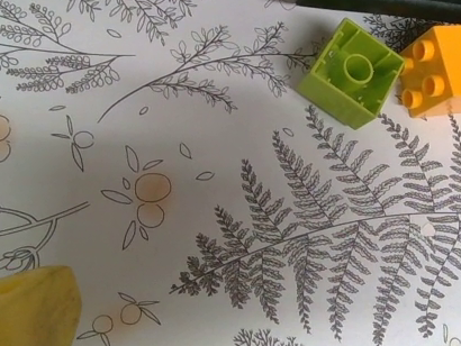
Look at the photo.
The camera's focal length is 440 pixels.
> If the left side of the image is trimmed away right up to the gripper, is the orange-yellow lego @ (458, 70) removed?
no
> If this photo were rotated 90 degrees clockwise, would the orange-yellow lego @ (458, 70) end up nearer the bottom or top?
bottom
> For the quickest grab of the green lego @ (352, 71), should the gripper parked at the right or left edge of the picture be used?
right
